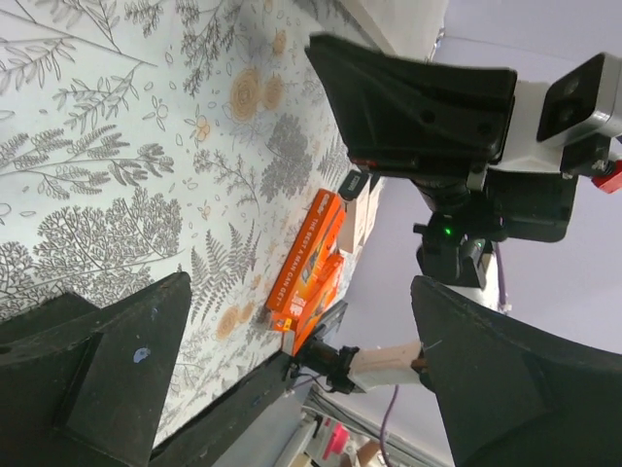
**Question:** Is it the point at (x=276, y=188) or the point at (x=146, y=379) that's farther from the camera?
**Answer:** That's the point at (x=276, y=188).

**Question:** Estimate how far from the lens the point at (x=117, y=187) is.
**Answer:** I'd say 0.212m.

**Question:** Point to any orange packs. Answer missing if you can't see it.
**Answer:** (x=306, y=264)

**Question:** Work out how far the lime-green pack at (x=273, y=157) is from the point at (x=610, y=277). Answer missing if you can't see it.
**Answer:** missing

